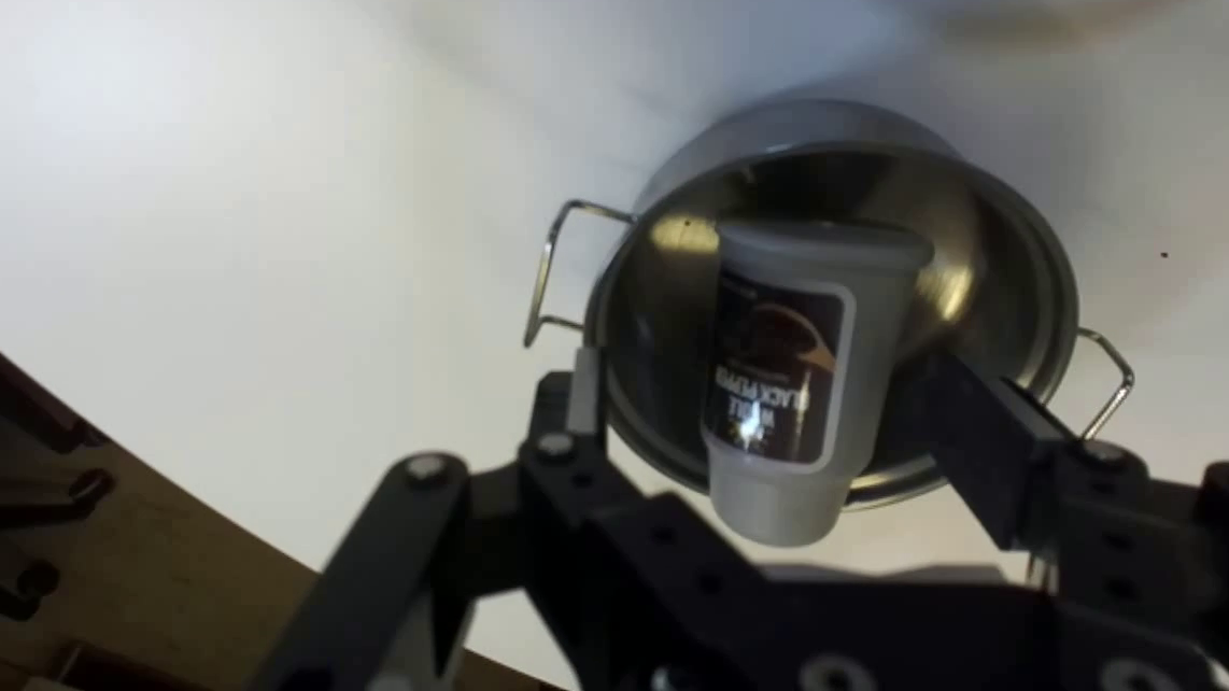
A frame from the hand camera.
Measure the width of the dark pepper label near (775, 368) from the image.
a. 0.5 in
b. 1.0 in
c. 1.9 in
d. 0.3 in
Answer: b. 1.0 in
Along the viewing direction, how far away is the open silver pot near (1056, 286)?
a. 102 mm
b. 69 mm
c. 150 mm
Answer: c. 150 mm
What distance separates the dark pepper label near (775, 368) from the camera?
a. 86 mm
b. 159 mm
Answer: b. 159 mm
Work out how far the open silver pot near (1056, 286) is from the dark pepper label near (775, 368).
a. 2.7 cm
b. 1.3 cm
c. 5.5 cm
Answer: c. 5.5 cm
